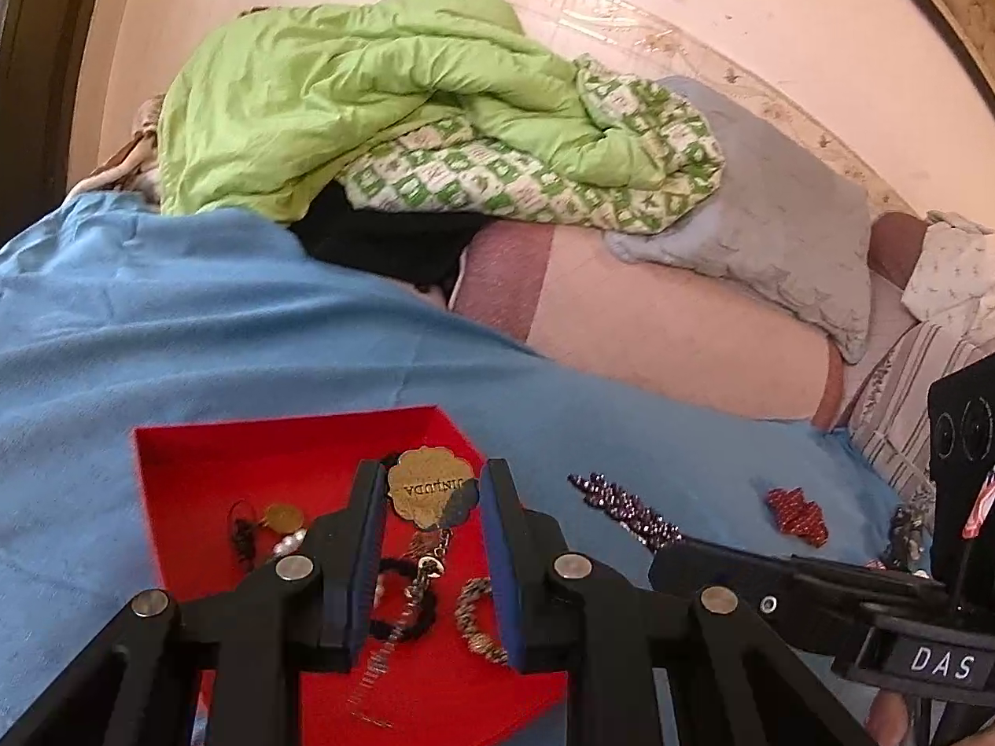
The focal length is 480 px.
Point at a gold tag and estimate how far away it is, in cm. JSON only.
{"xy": [427, 478], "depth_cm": 12.2}
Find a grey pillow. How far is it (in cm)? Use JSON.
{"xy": [785, 226], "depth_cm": 65.8}
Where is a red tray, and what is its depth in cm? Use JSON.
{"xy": [448, 705], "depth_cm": 20.3}
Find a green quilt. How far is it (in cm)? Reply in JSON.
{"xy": [287, 95], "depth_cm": 54.6}
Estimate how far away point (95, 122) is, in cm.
78.3
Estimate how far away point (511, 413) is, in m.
0.484
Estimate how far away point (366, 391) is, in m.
0.427
